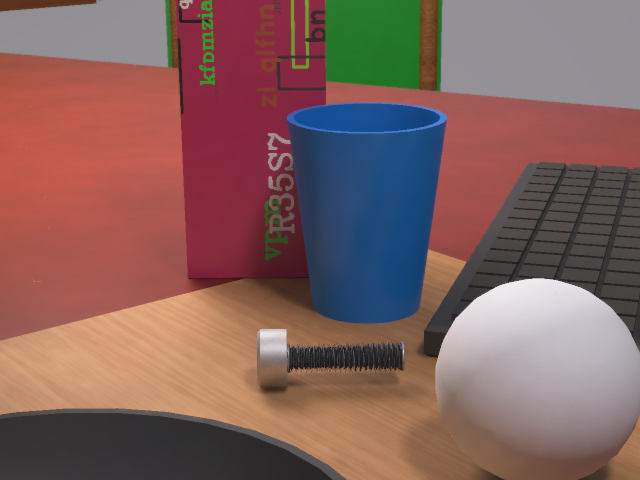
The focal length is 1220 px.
The camera's distance to the bolt comes out to 46.9 centimetres.
In reality, the cup is 5.9 centimetres wide.
Lengthwise, the cup comes in at around 10.6 centimetres.
From the viewpoint of this photo, the ball is 36.3 centimetres away.
